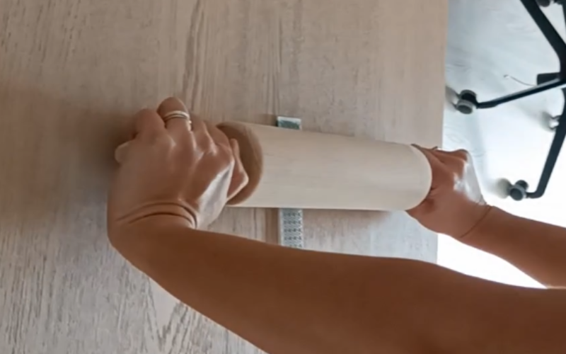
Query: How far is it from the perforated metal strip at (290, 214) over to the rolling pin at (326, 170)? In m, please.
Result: Around 0.10 m.
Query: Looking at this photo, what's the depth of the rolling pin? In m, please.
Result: That's 1.24 m.
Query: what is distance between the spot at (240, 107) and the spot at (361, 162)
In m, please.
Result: About 0.16 m, straight-line.
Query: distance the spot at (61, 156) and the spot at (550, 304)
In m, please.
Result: Around 0.51 m, point to point.
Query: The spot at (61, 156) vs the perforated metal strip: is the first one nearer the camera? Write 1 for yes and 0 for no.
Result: 1
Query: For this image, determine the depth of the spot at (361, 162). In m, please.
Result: The camera is 1.28 m from the spot at (361, 162).
